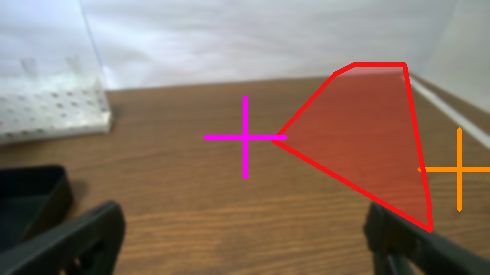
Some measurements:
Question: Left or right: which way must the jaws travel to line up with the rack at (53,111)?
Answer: left

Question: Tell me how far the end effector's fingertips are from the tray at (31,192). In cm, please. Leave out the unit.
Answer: 33.5

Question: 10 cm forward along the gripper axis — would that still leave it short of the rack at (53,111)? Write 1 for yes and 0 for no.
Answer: 1

